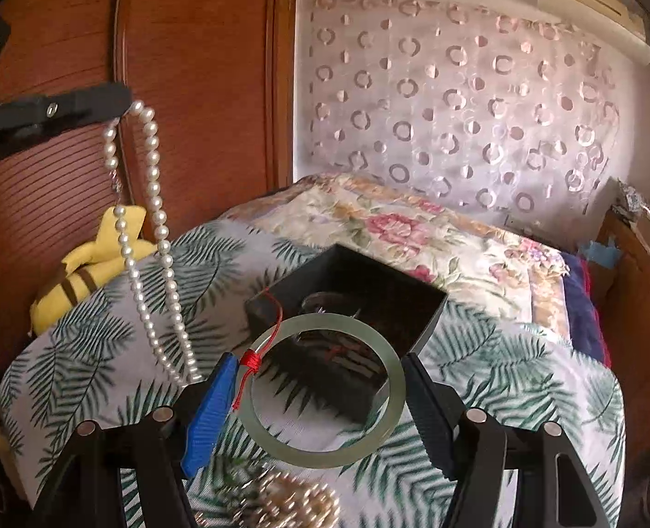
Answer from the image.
Say how far the palm-leaf cloth located at (496, 367) is from the yellow plush toy located at (91, 261). No need to be exact. Spell it out.
Seventy-five centimetres.
Say how far the surface at (308, 159) is from the black jewelry box located at (349, 294). No need to be exact. Spell it out.
Two hundred sixteen centimetres.
Say how far the surface at (493, 114) is from the surface at (464, 96). No need to be exact. Spell it out.
Twenty-two centimetres.
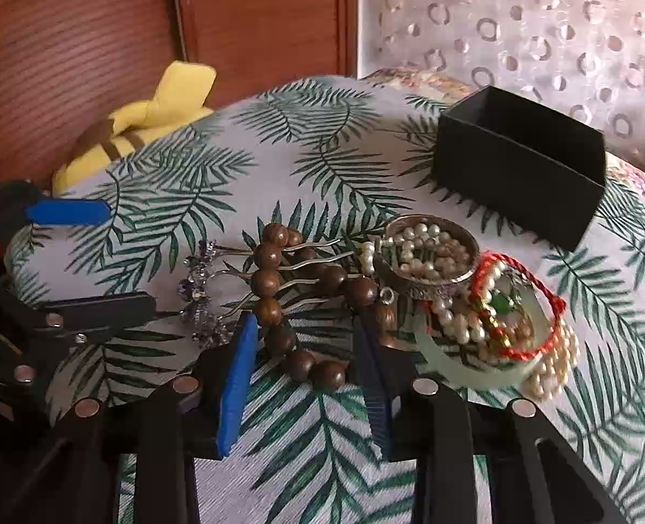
Say how far the wooden wardrobe located at (90, 10) is from the open black box located at (518, 161). No need to be exact. Spell it out.
Eighty-seven centimetres.
Say how far the crystal hair pin located at (203, 303) is from the surface at (165, 49). No need to be exact. Spell it out.
Eighty-five centimetres.
Say how far the surface at (298, 52) is from the surface at (120, 402). No need to be exact. Spell it out.
One hundred twenty centimetres.
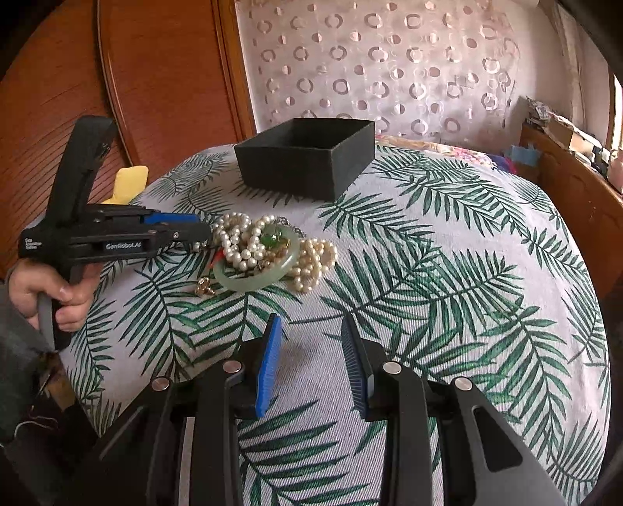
Say how far the surface at (440, 282) is from the open black box located at (308, 156). No need to be exact. Spell it out.
Sixteen centimetres.
Say how far the surface at (234, 105) is from the surface at (458, 93). No need to be exact. Spell it out.
One hundred sixty-six centimetres.
Say how far the surface at (364, 193) is from the surface at (381, 272). No need to be exact. Spell it out.
Eleven centimetres.
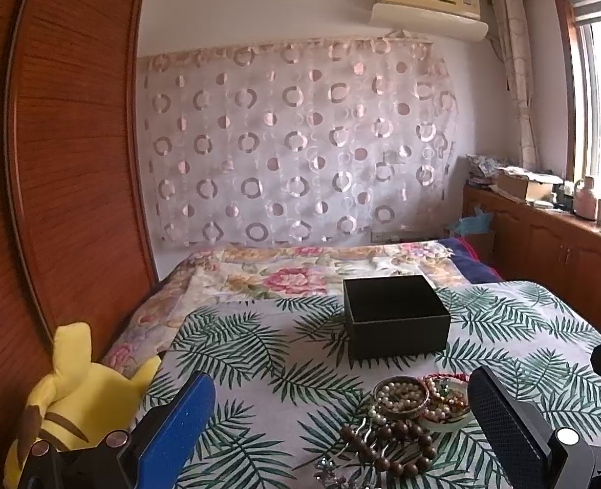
Say how far the surface at (327, 235) is from the surface at (245, 25). No need to be exact. Spell it out.
One hundred seventy-two centimetres.
Say how far the floral quilt located at (292, 272) is from the wooden counter located at (599, 242). No need to be exact. Spell it out.
One hundred forty-four centimetres.
Say how far the surface at (599, 240) is from the surface at (353, 270). No need to be exact. Spell it out.
One hundred eighteen centimetres.
